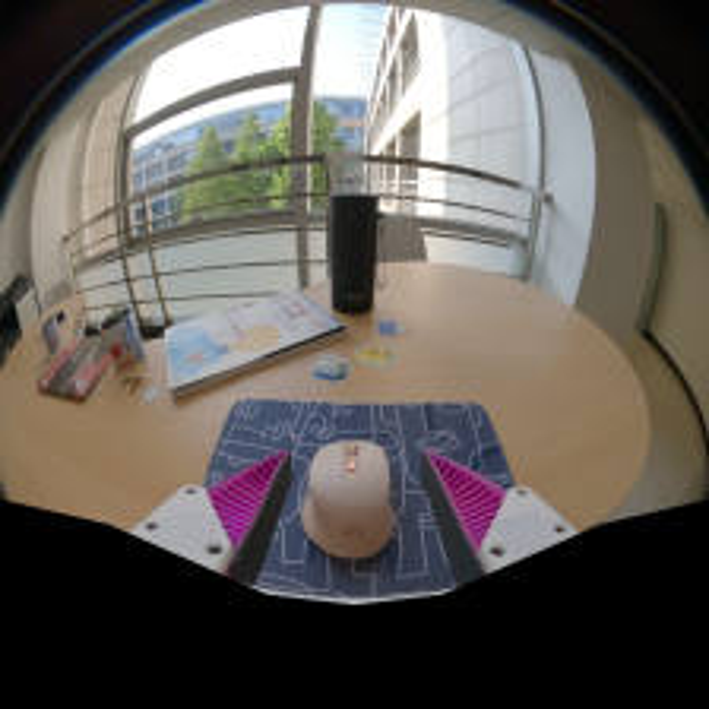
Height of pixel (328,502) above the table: 4.6 centimeters
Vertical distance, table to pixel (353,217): 17.7 centimeters
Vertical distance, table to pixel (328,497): 4.8 centimeters
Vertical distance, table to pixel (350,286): 5.5 centimeters
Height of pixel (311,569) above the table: 0.0 centimeters
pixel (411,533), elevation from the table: 0.0 centimeters
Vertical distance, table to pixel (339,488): 5.0 centimeters
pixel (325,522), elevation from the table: 3.3 centimeters
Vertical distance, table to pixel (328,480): 4.9 centimeters
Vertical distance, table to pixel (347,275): 7.5 centimeters
